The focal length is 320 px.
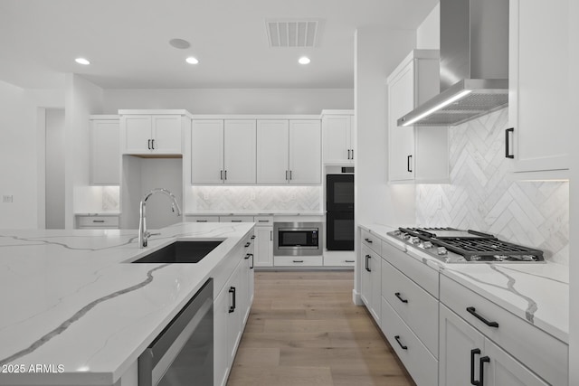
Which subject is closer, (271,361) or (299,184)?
(271,361)

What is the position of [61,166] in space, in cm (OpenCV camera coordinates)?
(-447, -51, 620)

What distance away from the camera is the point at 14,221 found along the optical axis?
5.58 metres

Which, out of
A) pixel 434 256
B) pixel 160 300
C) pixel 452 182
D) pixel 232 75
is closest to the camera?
pixel 160 300

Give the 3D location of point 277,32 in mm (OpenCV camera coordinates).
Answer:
(-135, -1773, 3510)

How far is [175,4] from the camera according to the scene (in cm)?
297

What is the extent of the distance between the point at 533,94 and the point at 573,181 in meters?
0.61

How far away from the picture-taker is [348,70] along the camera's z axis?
4.60 m

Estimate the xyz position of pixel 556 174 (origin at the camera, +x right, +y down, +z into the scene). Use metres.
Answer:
(0.99, -0.07, 1.17)

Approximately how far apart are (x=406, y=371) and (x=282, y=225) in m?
2.93

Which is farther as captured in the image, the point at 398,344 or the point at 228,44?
the point at 228,44

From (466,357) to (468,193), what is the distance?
4.98ft

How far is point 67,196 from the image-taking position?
15.7ft

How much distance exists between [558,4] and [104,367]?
1784mm

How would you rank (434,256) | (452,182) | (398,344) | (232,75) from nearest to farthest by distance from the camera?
(434,256)
(398,344)
(452,182)
(232,75)

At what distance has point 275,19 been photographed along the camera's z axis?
3.25 m

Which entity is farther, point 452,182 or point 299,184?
point 299,184

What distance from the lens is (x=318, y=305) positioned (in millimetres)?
3422

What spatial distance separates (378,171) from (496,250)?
6.17 ft

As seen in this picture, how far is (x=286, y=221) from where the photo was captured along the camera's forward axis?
4.88 m

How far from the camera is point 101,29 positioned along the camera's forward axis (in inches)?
137

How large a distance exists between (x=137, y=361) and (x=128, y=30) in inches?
148

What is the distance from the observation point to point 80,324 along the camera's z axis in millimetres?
777
